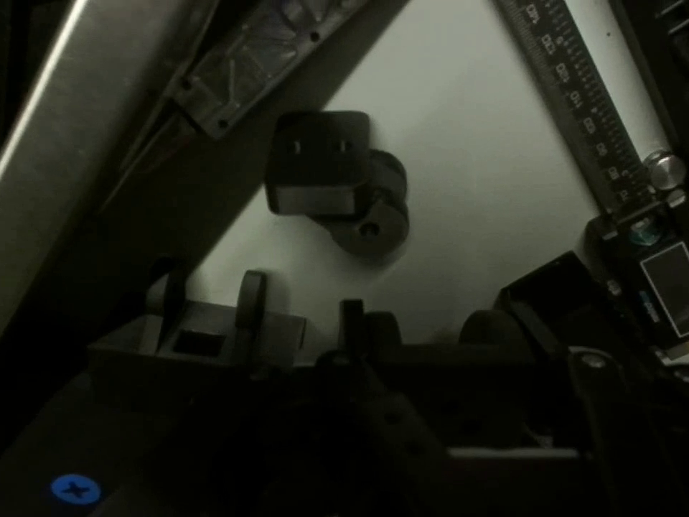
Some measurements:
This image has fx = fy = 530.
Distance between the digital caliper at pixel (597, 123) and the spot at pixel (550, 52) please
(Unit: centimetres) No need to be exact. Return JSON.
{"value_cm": 3}
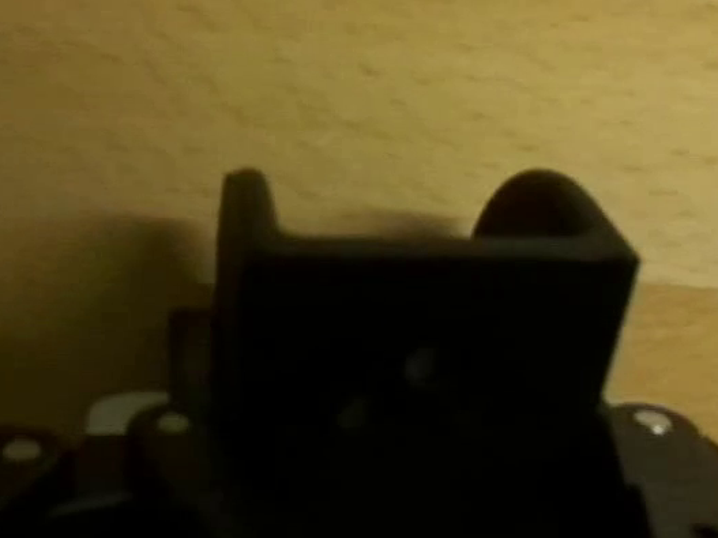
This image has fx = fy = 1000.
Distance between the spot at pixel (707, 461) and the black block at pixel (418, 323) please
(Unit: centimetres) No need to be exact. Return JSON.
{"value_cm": 4}
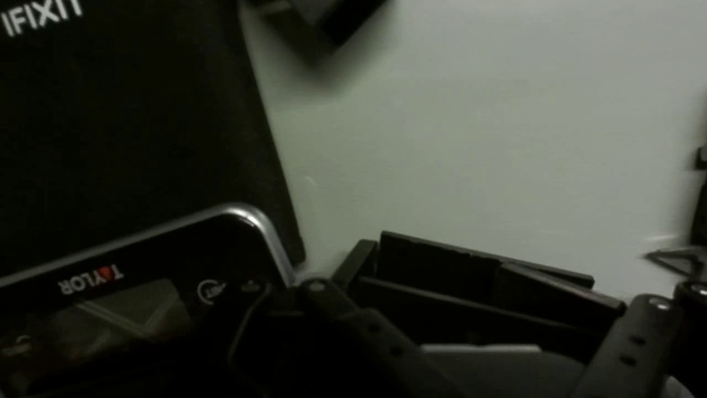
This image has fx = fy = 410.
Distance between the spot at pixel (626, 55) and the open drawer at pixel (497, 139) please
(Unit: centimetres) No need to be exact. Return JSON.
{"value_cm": 5}
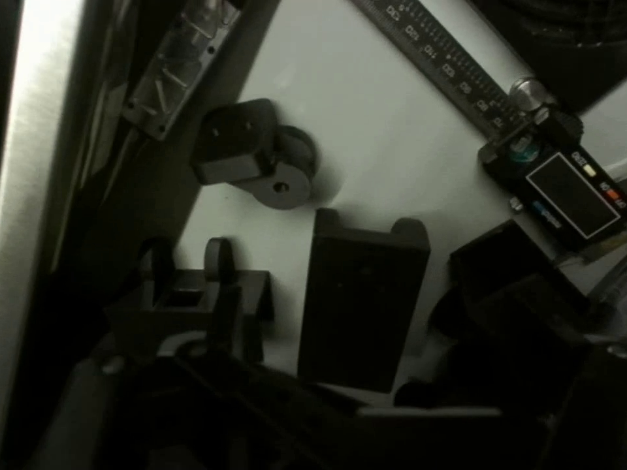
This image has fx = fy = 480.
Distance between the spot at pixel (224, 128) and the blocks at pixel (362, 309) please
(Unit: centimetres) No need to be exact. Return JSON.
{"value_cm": 9}
